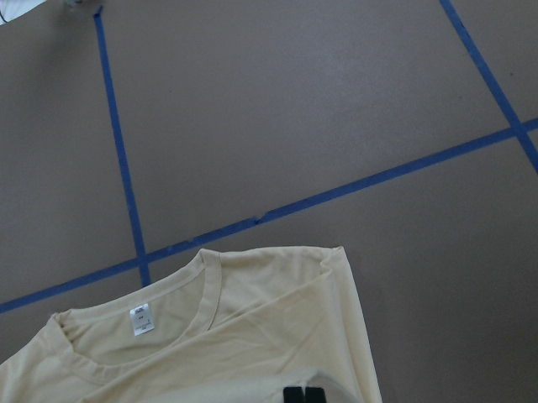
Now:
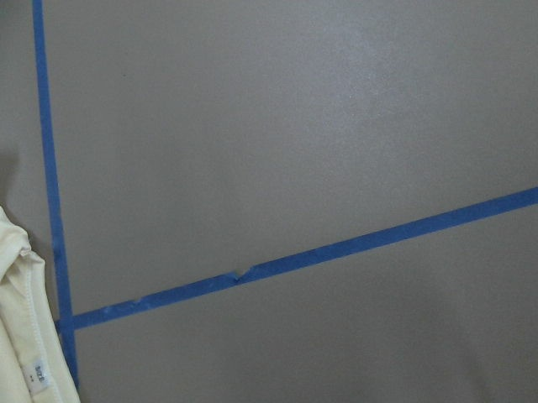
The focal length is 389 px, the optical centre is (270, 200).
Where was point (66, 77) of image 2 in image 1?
[129, 96]
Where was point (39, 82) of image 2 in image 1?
[109, 100]
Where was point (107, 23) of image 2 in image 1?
[155, 56]
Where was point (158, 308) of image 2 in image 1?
[204, 244]
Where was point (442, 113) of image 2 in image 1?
[388, 105]
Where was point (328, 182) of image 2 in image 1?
[314, 154]
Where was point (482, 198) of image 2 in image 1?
[415, 157]
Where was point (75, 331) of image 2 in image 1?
[148, 263]
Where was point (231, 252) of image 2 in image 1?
[251, 204]
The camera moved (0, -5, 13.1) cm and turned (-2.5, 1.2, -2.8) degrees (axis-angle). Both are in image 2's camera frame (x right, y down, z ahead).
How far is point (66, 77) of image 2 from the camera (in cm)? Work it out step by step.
Same point in image 1: (129, 96)
Lens distortion: small
Without the rotation = (129, 96) rotated by (2.5, -1.2, 2.8) degrees = (124, 70)
Disparity in x = 124 - 66 = 58 px
Pixels from centre = 124 - 270 = -146 px
Depth = (focal length * move right - pixels from centre * move ahead) / disparity = (389 * 0 - (-146) * 13.1) / 58 = (0 - (-1912.6)) / 58 = 1912.6 / 58 = 33.0 cm
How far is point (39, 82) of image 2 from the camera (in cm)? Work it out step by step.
Same point in image 1: (109, 100)
Lens distortion: small
Without the rotation = (109, 100) rotated by (2.5, -1.2, 2.8) degrees = (103, 73)
Disparity in x = 103 - 39 = 64 px
Pixels from centre = 103 - 270 = -167 px
Depth = (focal length * move right - pixels from centre * move ahead) / disparity = (389 * 0 - (-167) * 13.1) / 64 = (0 - (-2187.7)) / 64 = 2187.7 / 64 = 34.2 cm
